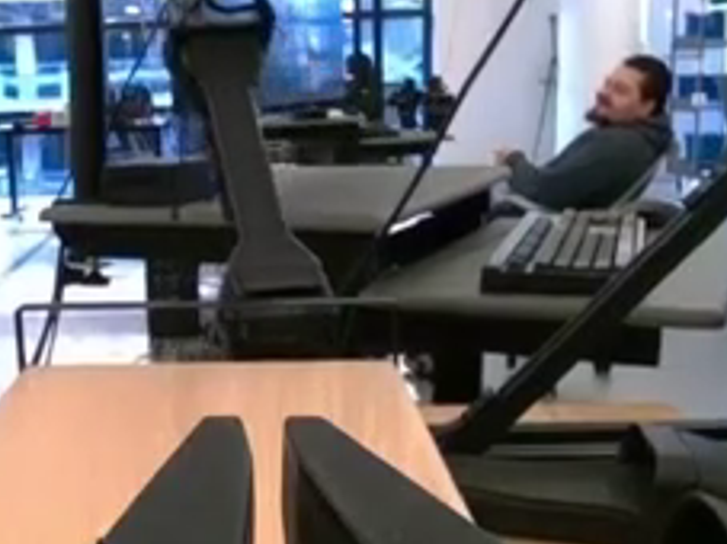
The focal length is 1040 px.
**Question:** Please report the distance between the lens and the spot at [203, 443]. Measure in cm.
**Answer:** ~9.6 centimeters.

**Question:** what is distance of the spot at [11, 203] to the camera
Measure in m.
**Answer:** ~5.498 meters.

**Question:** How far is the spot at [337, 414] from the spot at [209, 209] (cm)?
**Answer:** ~83.8 centimeters.

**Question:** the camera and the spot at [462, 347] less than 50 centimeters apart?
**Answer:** No.

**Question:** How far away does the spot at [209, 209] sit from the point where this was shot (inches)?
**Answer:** ~49.8 inches.

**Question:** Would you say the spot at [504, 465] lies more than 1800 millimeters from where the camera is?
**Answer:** No.

